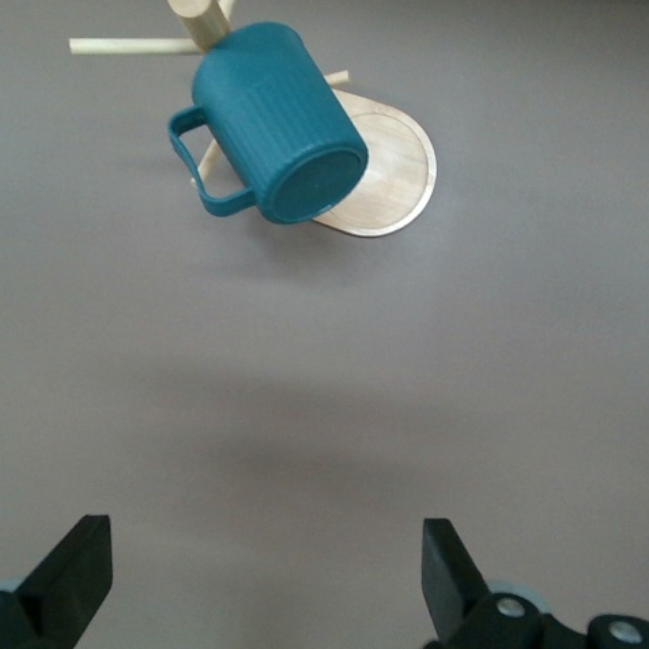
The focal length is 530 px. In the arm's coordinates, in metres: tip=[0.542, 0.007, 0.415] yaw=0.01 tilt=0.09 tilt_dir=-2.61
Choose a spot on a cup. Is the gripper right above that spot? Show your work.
Cup: pixel (278, 125)
Going straight down, the gripper lands at: (323, 334)
Gap right in the image ≈ -0.013 m
Gap up in the image ≈ 0.157 m
Image right, in the arm's axes = (cos(yaw), sin(yaw)) = (cos(0.01), sin(0.01)) = (1.000, 0.010)
Image up, in the arm's axes = (-sin(yaw), cos(yaw)) = (-0.010, 1.000)
Move = gap right × image right + gap up × image up = -0.013 × (1.000, 0.010) + 0.157 × (-0.010, 1.000) = (-0.015, 0.157) m
Goal = tip + move = (0.542, 0.007) + (-0.015, 0.157) = (0.527, 0.164) m
Distance to move = √((-0.015)² + 0.157²) = 0.158 m
Lined up (within 0.02 m)? 0.158 ≥ 0.02, so no
